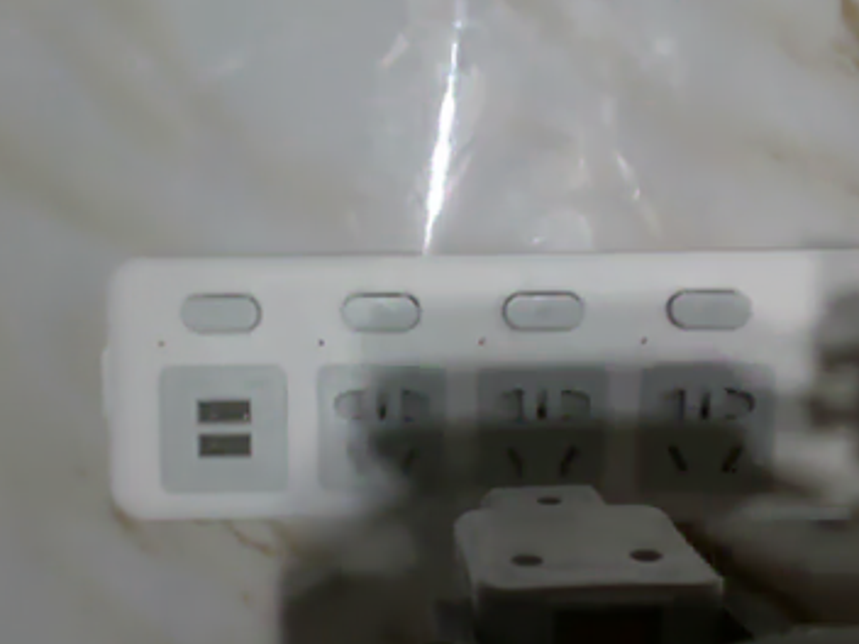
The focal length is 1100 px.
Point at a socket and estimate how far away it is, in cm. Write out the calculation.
Position in the image: (540, 401)
Edges: (479, 428), (603, 428)
Size in pixels = 603 - 479 = 124 px
Actual size ≈ 3.2 cm
Distance from the camera = focal length * actual size / size in pixels = 1100 * 3.2 / 124 = 28.4 cm
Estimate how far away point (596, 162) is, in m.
0.310
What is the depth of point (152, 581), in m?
0.324
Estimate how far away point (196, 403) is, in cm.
28.6
